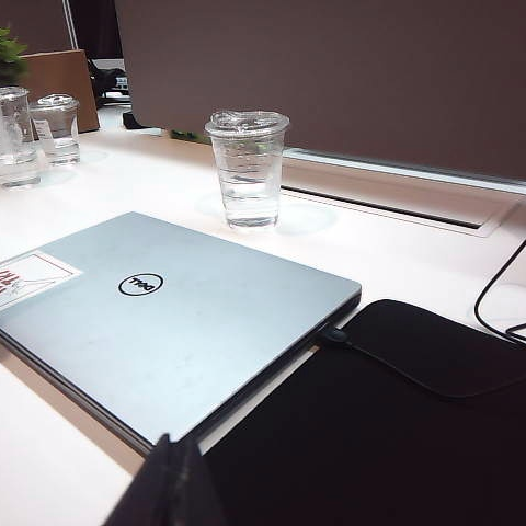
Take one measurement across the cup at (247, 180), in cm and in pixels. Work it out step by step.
Actual size ≈ 13.3 cm
Opposite edges: (247, 112), (247, 229)
Apparent size = 229 - 112 = 117 px
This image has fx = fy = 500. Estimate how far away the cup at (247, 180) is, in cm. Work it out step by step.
Depth = focal length · actual size / apparent size = 500 · 13.3 / 117 = 56.8 cm
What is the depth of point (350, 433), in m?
0.292
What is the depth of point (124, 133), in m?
1.127
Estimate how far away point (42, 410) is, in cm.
34.0
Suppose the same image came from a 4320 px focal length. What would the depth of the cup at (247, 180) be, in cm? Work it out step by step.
Depth = focal length · actual size / apparent size = 4320 · 13.3 / 117 = 491.1 cm
